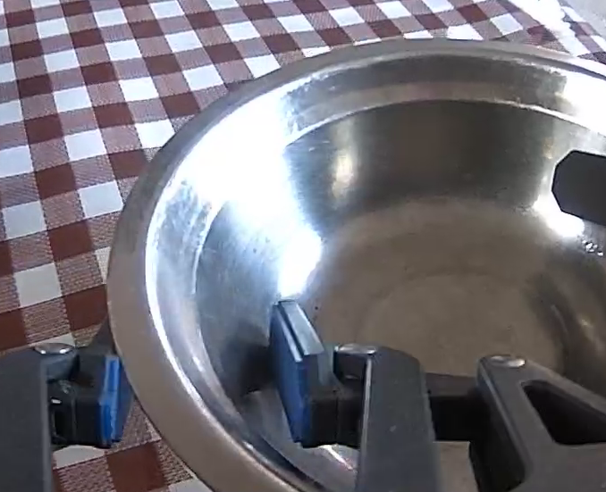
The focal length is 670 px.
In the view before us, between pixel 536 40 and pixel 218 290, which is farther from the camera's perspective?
pixel 536 40

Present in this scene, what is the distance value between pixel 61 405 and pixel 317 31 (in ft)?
0.883

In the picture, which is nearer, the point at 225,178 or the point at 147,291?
the point at 147,291

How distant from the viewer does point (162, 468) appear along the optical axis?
0.189m

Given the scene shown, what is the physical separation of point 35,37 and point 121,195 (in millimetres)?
113

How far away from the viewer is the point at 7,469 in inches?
2.61

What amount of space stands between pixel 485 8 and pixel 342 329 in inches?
10.40

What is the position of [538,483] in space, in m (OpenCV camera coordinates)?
(0.027, 0.027, 0.068)

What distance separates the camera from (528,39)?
34.6 centimetres

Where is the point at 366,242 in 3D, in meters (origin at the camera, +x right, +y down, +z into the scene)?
(0.017, -0.001, 0.181)

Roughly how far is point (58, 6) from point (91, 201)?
0.451ft

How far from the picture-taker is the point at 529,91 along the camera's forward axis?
0.180m

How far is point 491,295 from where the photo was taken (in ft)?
0.604

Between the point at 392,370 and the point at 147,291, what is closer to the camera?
the point at 392,370

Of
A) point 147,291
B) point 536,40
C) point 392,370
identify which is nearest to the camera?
point 392,370

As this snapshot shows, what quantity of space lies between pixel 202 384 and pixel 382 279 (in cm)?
7.7

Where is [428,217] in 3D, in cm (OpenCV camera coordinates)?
(3.6, -0.8, 18.6)

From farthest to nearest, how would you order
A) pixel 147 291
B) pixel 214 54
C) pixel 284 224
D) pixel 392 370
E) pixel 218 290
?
pixel 214 54, pixel 284 224, pixel 218 290, pixel 147 291, pixel 392 370

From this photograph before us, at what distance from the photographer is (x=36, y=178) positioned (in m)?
0.241

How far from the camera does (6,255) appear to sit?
0.220 metres

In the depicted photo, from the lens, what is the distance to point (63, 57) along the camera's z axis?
28.4cm

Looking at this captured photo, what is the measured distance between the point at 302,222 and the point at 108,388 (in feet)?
0.264

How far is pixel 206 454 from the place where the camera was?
0.104 metres
